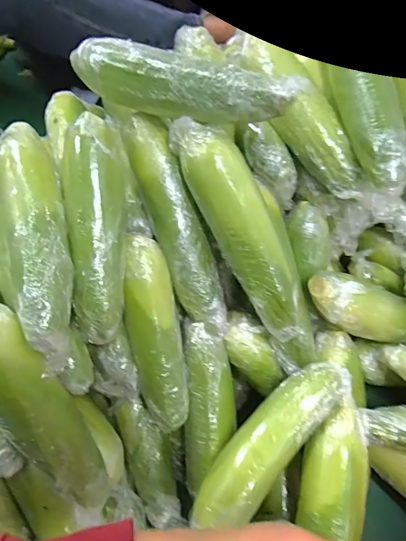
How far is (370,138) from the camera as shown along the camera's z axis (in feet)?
1.271

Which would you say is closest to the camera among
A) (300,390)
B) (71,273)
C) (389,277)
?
(71,273)

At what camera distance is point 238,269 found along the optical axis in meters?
0.384

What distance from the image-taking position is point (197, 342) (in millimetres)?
413

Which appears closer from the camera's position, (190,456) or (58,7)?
(190,456)

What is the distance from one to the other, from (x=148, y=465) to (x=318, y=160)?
0.368 m

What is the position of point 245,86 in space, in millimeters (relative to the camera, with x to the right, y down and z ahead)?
(35, -151, 333)

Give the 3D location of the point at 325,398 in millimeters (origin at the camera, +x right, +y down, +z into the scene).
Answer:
(115, 120, 380)

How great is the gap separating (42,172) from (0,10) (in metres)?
0.491

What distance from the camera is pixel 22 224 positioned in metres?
0.337

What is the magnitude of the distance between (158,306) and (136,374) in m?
0.072

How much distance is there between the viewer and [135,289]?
0.389 metres

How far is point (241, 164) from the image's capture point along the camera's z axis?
0.368m

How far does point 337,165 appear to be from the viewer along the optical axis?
411 millimetres

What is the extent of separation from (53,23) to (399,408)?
2.617 feet

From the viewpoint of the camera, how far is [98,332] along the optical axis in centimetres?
36.2

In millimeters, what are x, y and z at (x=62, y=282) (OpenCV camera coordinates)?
(-114, 10, 329)

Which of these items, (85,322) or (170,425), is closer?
(85,322)

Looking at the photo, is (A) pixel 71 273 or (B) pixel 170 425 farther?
(B) pixel 170 425

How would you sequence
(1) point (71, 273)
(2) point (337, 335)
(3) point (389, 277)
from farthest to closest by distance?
(3) point (389, 277) → (2) point (337, 335) → (1) point (71, 273)

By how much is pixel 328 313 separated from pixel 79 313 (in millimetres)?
243

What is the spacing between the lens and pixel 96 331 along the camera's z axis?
1.187ft

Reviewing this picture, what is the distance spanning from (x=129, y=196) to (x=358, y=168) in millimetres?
234
